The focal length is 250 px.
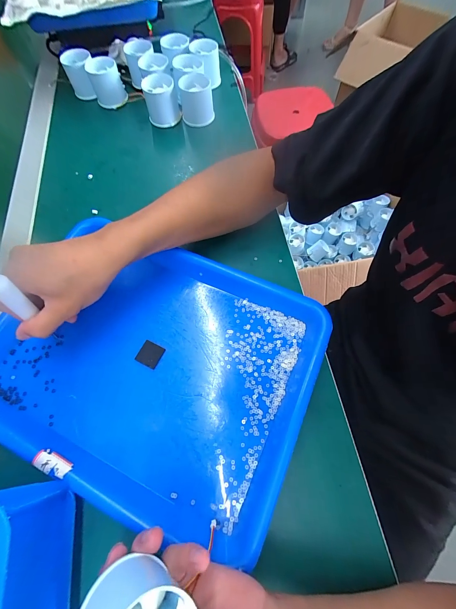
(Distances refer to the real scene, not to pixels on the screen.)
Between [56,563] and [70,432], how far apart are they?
0.10m

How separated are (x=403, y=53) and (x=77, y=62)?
1.44 meters

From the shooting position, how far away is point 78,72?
0.43m

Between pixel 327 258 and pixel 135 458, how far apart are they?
776 mm

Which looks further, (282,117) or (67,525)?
(282,117)

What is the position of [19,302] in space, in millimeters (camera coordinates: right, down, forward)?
(-178, -2, 213)

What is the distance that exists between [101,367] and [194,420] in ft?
0.39

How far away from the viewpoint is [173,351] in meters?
0.28

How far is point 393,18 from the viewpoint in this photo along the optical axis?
1.00 meters

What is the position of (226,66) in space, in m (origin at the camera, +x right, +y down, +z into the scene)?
(-0.003, -0.464, 0.488)

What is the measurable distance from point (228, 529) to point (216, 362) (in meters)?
0.14

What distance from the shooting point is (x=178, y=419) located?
25.4 centimetres

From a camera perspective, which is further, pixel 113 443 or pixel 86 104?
pixel 86 104

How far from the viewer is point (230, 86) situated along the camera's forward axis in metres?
0.48

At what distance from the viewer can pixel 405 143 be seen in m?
0.18

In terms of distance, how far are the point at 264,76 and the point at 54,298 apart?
1.96 m

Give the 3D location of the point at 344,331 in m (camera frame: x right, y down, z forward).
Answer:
(0.199, 0.046, 0.429)

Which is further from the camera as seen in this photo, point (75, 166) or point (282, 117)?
point (282, 117)

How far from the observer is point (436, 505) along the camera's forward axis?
0.35 meters

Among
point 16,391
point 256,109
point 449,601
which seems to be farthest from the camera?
point 256,109

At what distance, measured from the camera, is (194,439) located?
24.6cm

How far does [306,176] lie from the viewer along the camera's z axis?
254 mm

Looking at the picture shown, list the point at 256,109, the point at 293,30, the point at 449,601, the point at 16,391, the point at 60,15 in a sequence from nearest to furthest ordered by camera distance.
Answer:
1. the point at 449,601
2. the point at 16,391
3. the point at 60,15
4. the point at 256,109
5. the point at 293,30
